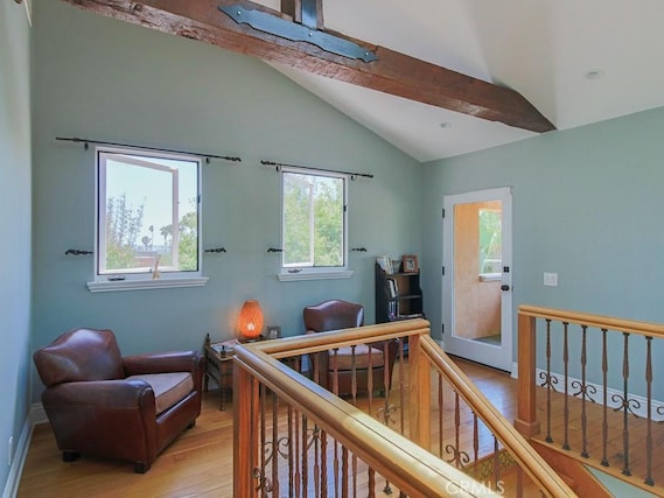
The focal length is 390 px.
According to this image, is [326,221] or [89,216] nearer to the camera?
[89,216]

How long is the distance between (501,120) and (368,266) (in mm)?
2184

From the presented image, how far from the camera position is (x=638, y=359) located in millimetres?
3406

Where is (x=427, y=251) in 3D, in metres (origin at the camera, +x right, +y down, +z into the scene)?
(1.27, 0.03, 5.25)

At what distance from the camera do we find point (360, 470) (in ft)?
8.27

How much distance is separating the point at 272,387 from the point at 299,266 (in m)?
3.15

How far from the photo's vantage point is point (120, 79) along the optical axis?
3331 millimetres

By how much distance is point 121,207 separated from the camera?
11.1ft

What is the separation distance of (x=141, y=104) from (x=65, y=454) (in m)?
2.78

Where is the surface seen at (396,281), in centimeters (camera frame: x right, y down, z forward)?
(80, 41, 493)

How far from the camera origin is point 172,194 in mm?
3633

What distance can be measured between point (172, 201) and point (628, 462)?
158 inches

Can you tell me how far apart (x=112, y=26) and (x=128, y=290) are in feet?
7.51

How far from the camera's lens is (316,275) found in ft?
14.5

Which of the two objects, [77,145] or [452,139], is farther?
[452,139]

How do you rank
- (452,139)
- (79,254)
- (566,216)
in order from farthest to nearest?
(452,139)
(566,216)
(79,254)

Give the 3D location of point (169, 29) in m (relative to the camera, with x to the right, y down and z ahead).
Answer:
(-0.87, -1.17, 2.05)

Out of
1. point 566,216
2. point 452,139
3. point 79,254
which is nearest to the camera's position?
point 79,254

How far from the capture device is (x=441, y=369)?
191cm

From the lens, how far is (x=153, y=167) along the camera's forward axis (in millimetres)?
3537

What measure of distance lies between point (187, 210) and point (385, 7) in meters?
2.41

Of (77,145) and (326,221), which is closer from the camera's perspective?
(77,145)

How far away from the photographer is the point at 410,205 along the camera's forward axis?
207 inches
